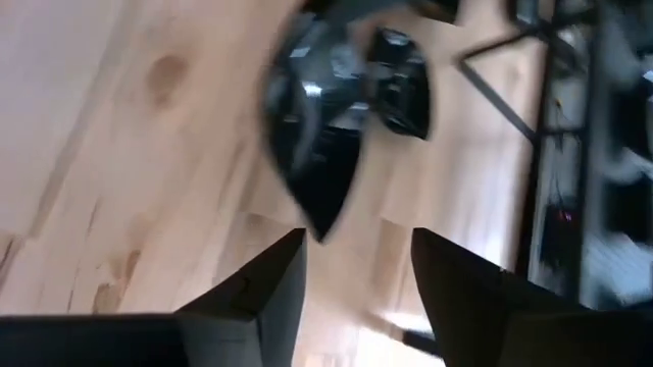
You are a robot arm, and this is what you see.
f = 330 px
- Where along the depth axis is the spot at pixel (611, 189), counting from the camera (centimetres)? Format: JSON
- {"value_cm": 26.7}
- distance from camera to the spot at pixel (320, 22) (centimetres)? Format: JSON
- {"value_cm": 14.8}
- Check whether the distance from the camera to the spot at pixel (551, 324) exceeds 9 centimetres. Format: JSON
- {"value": false}
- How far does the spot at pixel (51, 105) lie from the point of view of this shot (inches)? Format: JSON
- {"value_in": 6.3}
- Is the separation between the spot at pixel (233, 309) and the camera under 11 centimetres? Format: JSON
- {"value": true}
